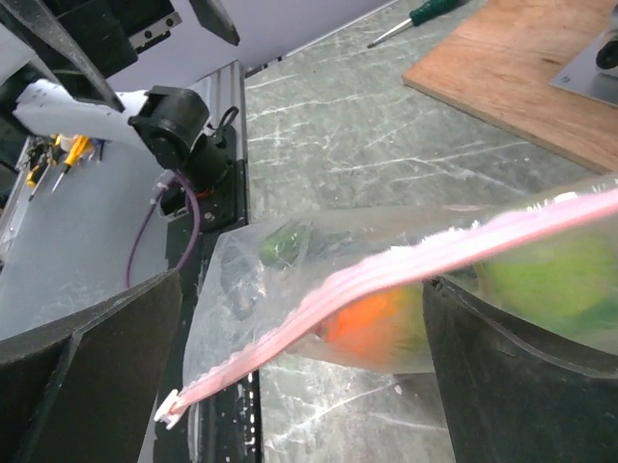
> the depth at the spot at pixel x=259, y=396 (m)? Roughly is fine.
The camera is 0.42 m from the spot at pixel x=259, y=396.
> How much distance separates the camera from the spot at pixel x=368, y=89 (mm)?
About 593 mm.
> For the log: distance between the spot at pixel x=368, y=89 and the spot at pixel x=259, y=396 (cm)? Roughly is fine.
~43 cm
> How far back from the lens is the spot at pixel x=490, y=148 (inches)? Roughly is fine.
Close to 18 in.
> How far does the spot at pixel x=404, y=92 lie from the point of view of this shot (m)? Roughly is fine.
Its depth is about 0.56 m.
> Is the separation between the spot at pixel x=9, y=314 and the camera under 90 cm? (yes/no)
Yes
